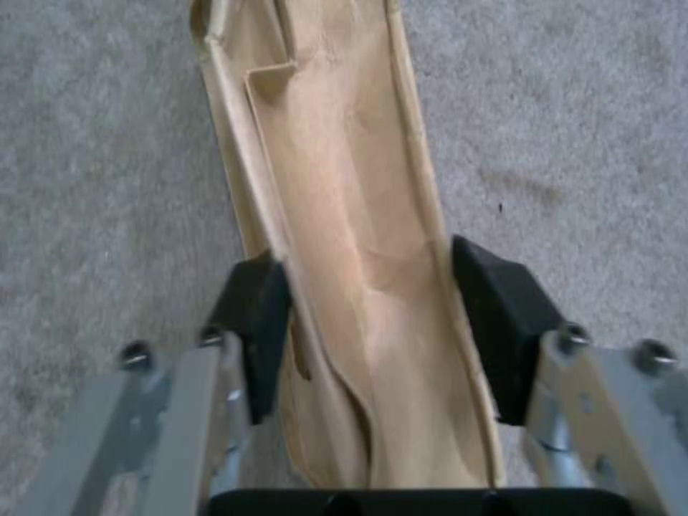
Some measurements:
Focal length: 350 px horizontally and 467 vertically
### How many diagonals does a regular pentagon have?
A regular pentagon has five diagonals.

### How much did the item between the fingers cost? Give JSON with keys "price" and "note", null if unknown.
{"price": null, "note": "can't tell the price from a photo"}

### Give me the range from the camera to the brown paper bag @ [344, 236]. Measure in m. Return JSON.
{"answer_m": 0.141}

### Find the real distance, not the image one, between point [99, 322] and the brown paper bag @ [344, 236]. Measure in m. Return JSON.
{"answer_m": 0.112}

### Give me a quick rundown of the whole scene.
A gripper with black-tipped fingers and grey metal linkages reaches in from the bottom of the view. Between the fingers is a creased, folded piece of brown paper that looks like a bag. Underneath is a plain grey surface with a faint brownish smudge on the right.

### Would you say point [39, 327] sits under 0.1 meters away from the camera? Return JSON.
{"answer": false}

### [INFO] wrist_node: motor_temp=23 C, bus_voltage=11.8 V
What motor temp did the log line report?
23 C

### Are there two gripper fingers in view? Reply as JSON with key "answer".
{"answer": "yes"}

